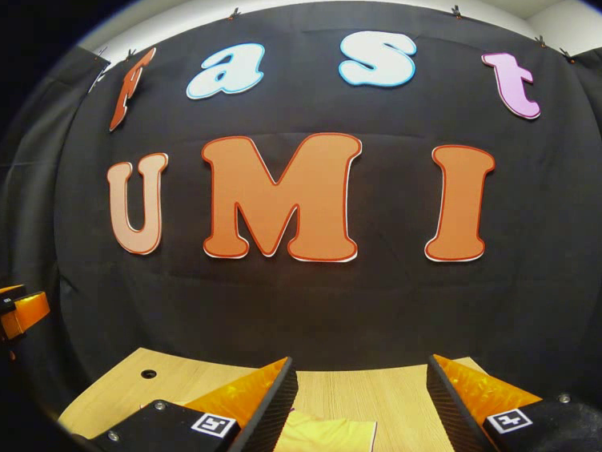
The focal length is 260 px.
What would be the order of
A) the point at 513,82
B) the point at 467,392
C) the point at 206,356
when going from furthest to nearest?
the point at 206,356, the point at 513,82, the point at 467,392

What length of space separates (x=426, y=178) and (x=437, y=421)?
623 millimetres

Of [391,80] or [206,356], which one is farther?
[206,356]

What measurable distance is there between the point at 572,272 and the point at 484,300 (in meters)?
0.387

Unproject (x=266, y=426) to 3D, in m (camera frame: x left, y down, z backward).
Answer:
(0.021, 0.091, -0.075)

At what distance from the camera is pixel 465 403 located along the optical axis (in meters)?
0.064

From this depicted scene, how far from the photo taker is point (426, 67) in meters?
0.467

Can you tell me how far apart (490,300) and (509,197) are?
321 mm

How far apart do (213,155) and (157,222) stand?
9.88 inches

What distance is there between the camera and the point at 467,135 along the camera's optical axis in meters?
0.475

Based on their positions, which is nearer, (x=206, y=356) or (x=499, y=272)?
(x=499, y=272)

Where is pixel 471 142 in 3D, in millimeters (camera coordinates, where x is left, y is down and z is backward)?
(-382, -237, -476)

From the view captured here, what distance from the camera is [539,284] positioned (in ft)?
1.598

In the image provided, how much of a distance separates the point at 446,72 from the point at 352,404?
3.151 feet

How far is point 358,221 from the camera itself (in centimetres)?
53.7

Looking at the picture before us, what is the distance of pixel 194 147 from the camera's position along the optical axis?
576mm

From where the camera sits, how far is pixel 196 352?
673 millimetres

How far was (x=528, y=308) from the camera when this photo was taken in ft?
1.656

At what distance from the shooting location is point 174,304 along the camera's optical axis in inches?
25.63

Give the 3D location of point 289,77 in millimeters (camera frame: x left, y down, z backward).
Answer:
(50, -403, -523)

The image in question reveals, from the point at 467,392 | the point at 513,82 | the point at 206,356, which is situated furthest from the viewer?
the point at 206,356

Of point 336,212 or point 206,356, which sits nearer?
point 336,212

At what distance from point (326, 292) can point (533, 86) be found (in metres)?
0.921
